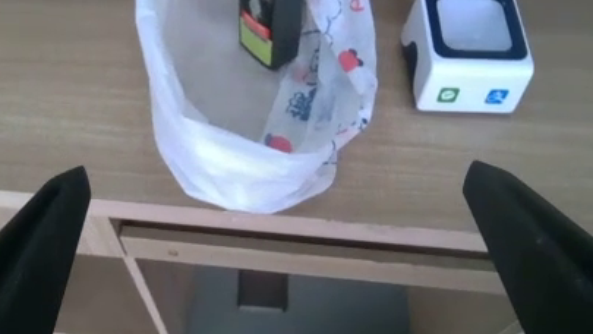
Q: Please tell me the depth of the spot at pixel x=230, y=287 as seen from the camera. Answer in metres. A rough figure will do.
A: It's about 1.09 metres away.
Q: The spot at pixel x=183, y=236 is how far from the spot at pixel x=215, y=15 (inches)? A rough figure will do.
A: 10 inches
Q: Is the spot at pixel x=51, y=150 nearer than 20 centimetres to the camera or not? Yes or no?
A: no
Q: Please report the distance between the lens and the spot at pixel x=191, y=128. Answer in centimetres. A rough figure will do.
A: Roughly 32 centimetres from the viewpoint.
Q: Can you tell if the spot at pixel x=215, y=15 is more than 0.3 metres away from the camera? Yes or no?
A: yes
